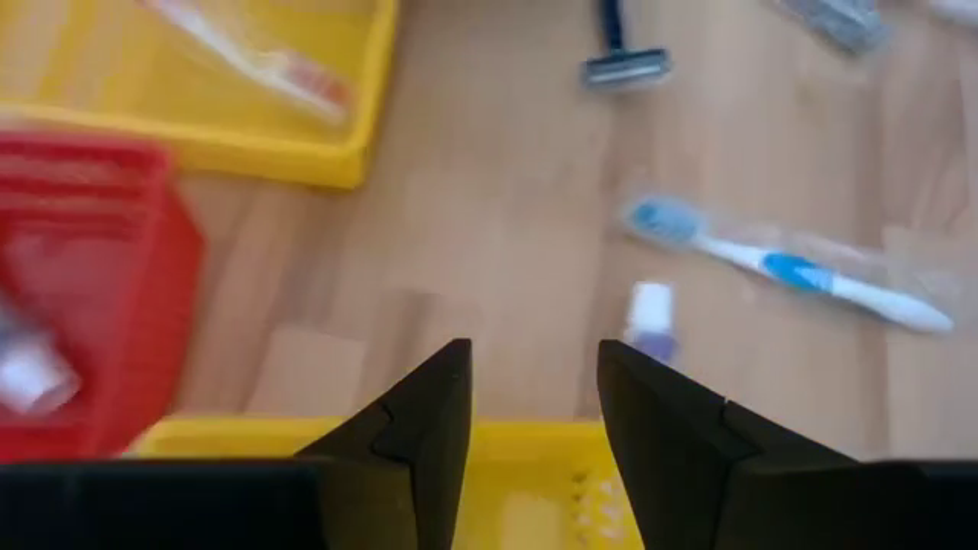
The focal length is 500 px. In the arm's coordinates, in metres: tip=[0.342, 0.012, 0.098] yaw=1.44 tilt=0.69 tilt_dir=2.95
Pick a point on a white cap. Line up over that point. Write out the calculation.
White cap: at (650, 312)
Going straight down, the gripper lands at: (505, 407)
Error right in the image ~ 0.057 m
Error up in the image ~ 0.035 m
Image right, in the arm's axes = (cos(yaw), sin(yaw)) = (cos(1.44), sin(1.44)) = (0.130, 0.991)
Image up, in the arm's axes = (-sin(yaw), cos(yaw)) = (-0.991, 0.130)
Move = error right * image right + error up * image up = 0.057 * (0.130, 0.991) + 0.035 * (-0.991, 0.130) = (-0.027, 0.061) m
Target = tip + move = (0.342, 0.012) + (-0.027, 0.061) = (0.315, 0.073) m
Distance to move = sqrt((-0.027)**2 + 0.061**2) = 0.067 m
Already lined up (within 0.02 m)? 0.067 >= 0.02, so no
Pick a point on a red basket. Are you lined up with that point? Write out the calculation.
Red basket: at (100, 237)
Going straight down, the gripper lands at: (505, 407)
Error right in the image ~ -0.178 m
Error up in the image ~ 0.070 m
Image right, in the arm's axes = (cos(yaw), sin(yaw)) = (cos(1.44), sin(1.44)) = (0.130, 0.991)
Image up, in the arm's axes = (-sin(yaw), cos(yaw)) = (-0.991, 0.130)
Move = error right * image right + error up * image up = -0.178 * (0.130, 0.991) + 0.070 * (-0.991, 0.130) = (-0.093, -0.167) m
Target = tip + move = (0.342, 0.012) + (-0.093, -0.167) = (0.249, -0.155) m
Distance to move = sqrt((-0.093)**2 + (-0.167)**2) = 0.191 m
Lined up (within 0.02 m)? 0.191 >= 0.02, so no
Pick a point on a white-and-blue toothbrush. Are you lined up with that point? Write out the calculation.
White-and-blue toothbrush: at (663, 220)
Going straight down, the gripper lands at: (505, 407)
Error right in the image ~ 0.070 m
Error up in the image ~ 0.080 m
Image right, in the arm's axes = (cos(yaw), sin(yaw)) = (cos(1.44), sin(1.44)) = (0.130, 0.991)
Image up, in the arm's axes = (-sin(yaw), cos(yaw)) = (-0.991, 0.130)
Move = error right * image right + error up * image up = 0.070 * (0.130, 0.991) + 0.080 * (-0.991, 0.130) = (-0.070, 0.080) m
Target = tip + move = (0.342, 0.012) + (-0.070, 0.080) = (0.272, 0.092) m
Distance to move = sqrt((-0.070)**2 + 0.080**2) = 0.106 m
Lined up (within 0.02 m)? 0.106 >= 0.02, so no
